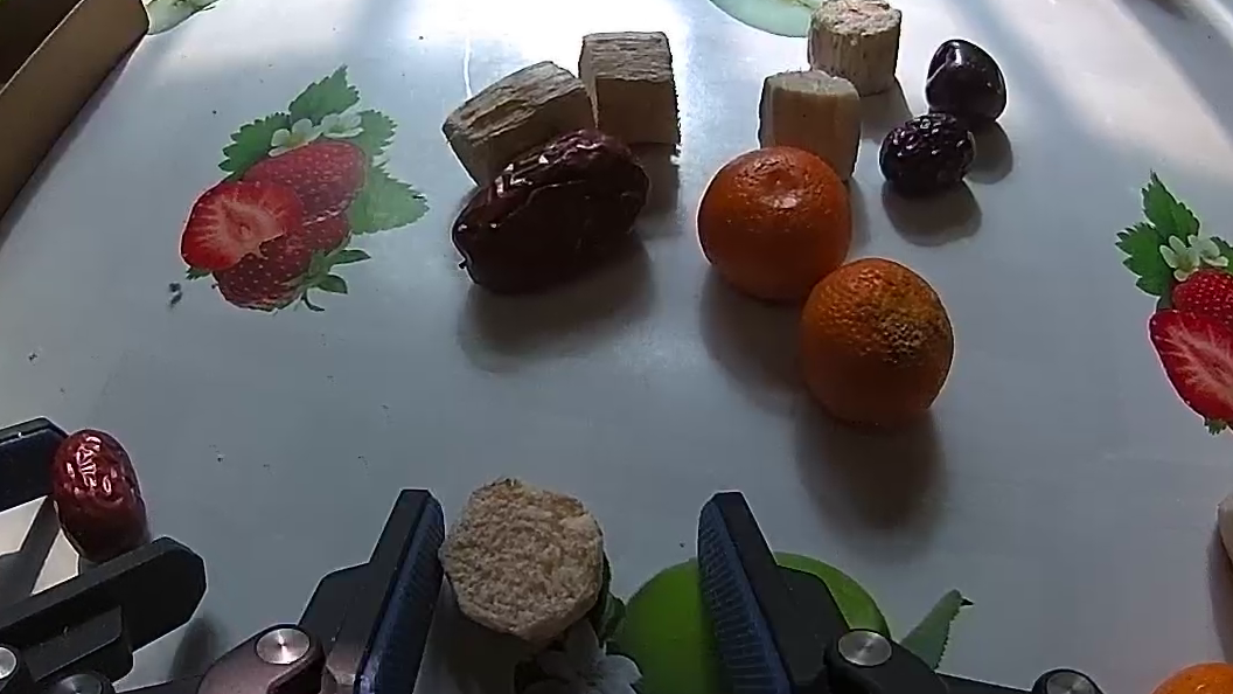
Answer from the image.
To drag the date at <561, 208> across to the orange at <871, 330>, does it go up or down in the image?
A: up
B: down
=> B
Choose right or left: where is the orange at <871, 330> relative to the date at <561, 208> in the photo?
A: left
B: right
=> B
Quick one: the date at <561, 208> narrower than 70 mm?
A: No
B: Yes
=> B
